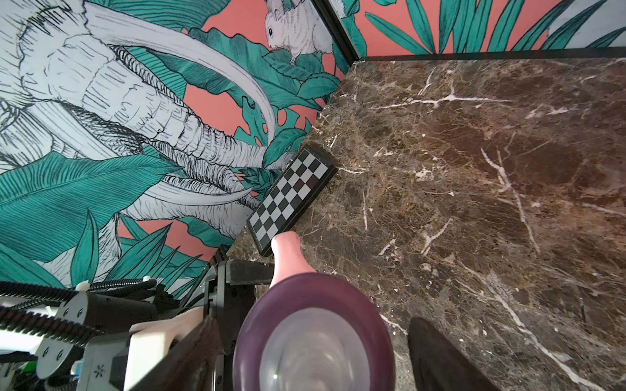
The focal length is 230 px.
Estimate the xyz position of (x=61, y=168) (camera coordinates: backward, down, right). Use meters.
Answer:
(-0.475, -0.055, -0.540)

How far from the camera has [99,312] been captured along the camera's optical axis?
0.17 m

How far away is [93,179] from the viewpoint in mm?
510

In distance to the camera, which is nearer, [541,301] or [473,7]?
[541,301]

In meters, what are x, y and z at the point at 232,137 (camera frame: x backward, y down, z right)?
(-0.646, -0.154, -0.231)

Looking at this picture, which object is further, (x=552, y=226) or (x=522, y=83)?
(x=522, y=83)

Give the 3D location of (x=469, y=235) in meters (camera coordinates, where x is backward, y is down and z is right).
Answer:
(-0.342, 0.057, 0.233)

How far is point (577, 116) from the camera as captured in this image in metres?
0.33

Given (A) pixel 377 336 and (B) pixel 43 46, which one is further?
(B) pixel 43 46

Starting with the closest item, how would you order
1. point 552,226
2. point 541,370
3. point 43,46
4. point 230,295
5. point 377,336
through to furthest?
point 377,336
point 230,295
point 541,370
point 552,226
point 43,46

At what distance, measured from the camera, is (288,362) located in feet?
0.25

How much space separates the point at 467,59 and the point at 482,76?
6.7 cm

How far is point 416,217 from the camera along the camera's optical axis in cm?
40.1

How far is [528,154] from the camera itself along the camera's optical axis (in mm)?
340

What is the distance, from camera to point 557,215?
29.4cm

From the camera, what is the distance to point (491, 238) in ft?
1.06

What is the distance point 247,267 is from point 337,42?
0.73 metres

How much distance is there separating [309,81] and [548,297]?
2.278 ft

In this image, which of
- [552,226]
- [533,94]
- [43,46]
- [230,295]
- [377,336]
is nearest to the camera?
[377,336]

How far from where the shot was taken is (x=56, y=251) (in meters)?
0.52

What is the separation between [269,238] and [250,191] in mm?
223

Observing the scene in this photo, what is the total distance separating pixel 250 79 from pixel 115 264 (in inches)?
23.44

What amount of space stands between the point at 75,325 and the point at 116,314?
0.154 ft
